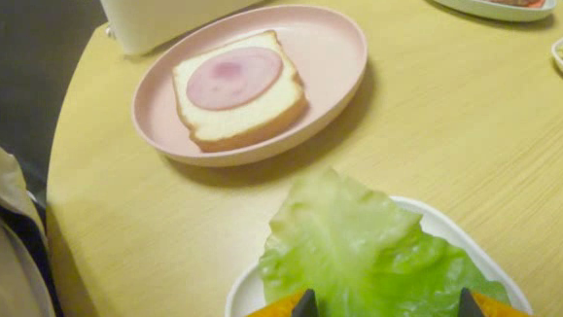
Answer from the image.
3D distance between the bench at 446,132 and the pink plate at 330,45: 0.14 m
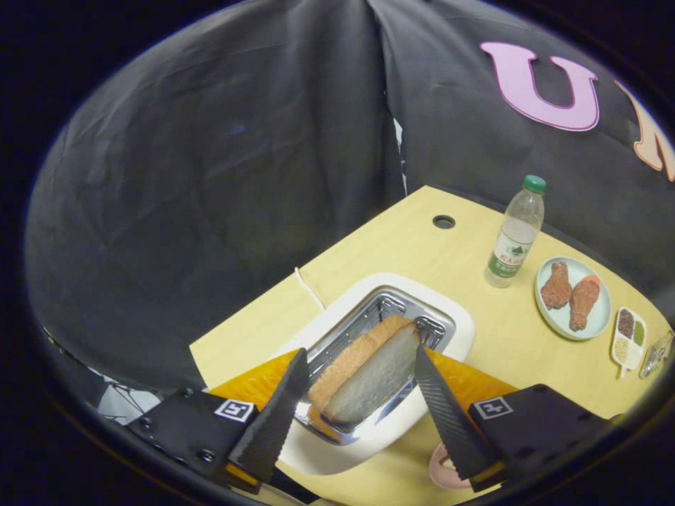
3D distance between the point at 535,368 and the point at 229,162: 0.72 m
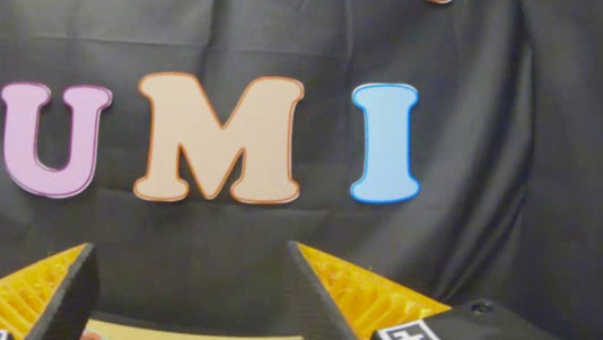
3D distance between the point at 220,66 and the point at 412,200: 0.53 m
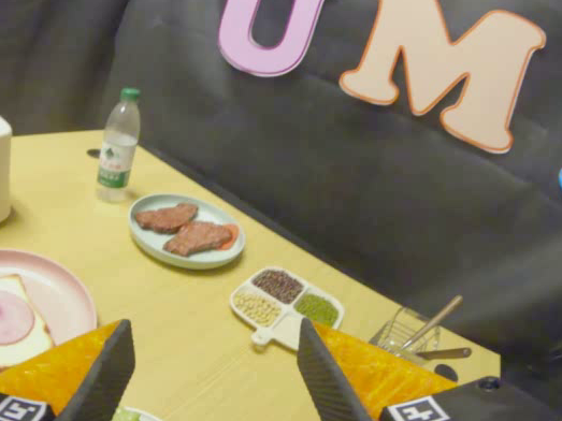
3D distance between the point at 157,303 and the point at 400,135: 0.51 m
